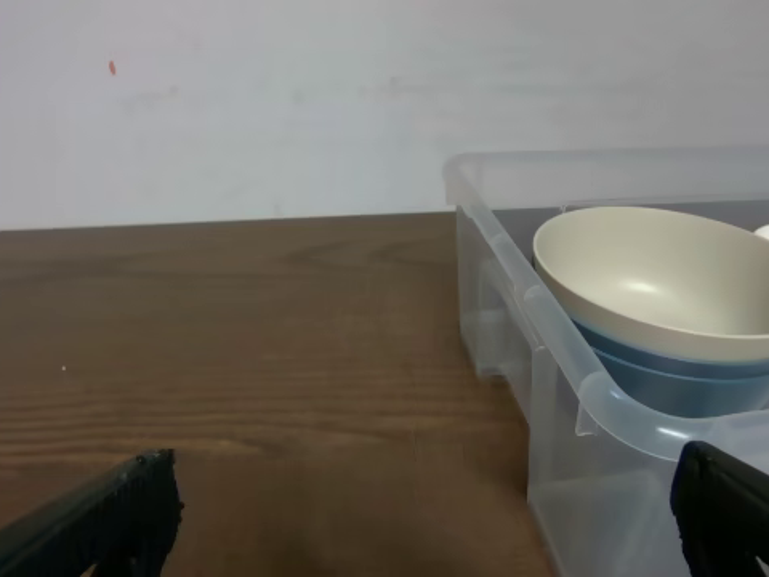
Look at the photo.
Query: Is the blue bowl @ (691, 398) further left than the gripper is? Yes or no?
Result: No
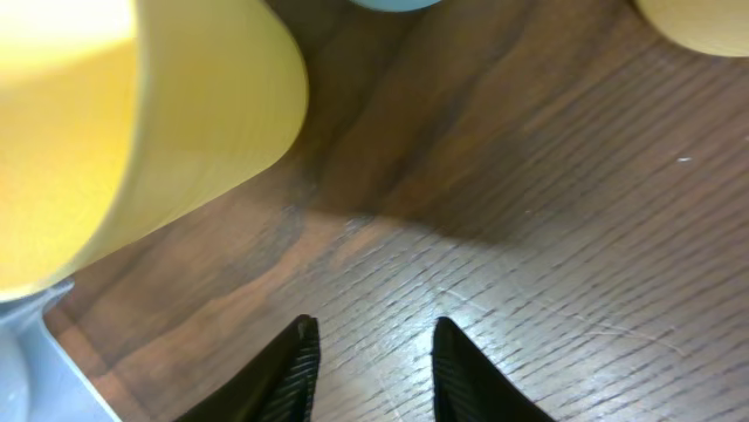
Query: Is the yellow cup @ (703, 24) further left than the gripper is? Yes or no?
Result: No
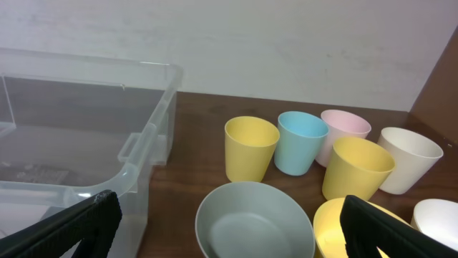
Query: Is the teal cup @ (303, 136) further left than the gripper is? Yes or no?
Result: No
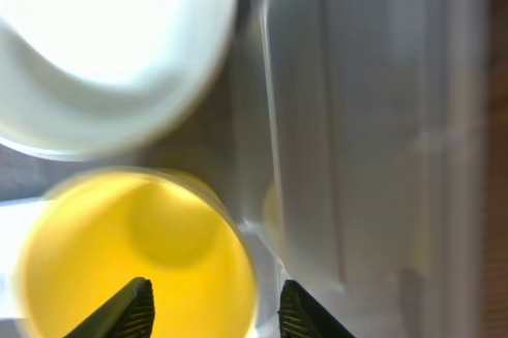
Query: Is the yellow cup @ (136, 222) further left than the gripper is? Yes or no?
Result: Yes
